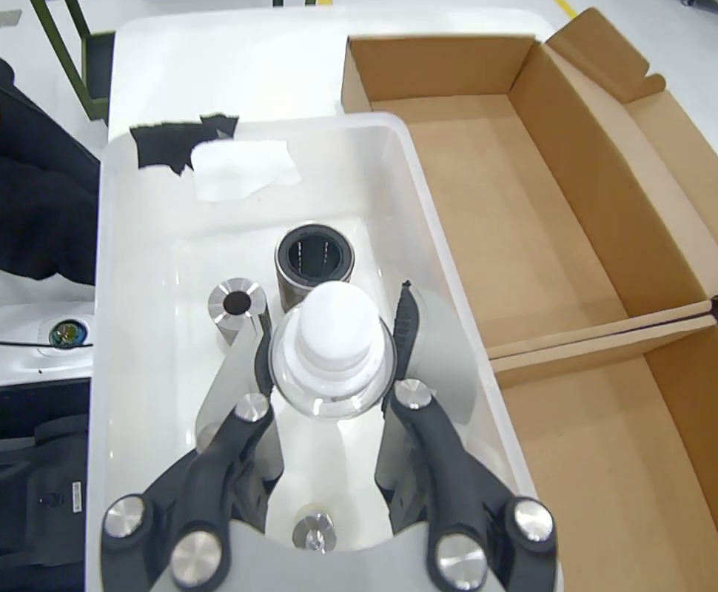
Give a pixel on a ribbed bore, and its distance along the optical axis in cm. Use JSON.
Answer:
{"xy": [315, 258], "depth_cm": 24.5}

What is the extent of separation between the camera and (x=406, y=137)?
0.24 m

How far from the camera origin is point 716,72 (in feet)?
6.08

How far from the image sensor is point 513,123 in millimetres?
408

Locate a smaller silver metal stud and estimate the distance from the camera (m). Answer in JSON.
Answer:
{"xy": [315, 531], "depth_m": 0.181}

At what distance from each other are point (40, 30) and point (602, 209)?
6.316ft

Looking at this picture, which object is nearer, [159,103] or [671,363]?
[671,363]

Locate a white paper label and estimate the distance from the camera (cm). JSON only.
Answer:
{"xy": [245, 164], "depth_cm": 24.5}

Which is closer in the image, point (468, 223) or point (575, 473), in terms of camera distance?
point (575, 473)

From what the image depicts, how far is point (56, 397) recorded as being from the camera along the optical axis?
469mm

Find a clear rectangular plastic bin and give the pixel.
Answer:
[103, 250]

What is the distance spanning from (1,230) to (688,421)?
0.76 metres

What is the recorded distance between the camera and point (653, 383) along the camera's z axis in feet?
0.96

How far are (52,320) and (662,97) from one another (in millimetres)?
889

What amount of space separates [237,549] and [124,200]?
227 millimetres

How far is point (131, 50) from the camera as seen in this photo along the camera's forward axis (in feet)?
1.29

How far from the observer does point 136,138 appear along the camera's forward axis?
206 millimetres

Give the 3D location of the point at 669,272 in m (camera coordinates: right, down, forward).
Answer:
(0.252, -0.020, 0.282)

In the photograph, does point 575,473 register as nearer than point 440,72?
Yes

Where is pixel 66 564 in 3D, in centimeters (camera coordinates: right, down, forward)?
(-40.7, 37.3, 42.8)

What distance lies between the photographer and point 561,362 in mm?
236

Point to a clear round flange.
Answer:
[334,340]
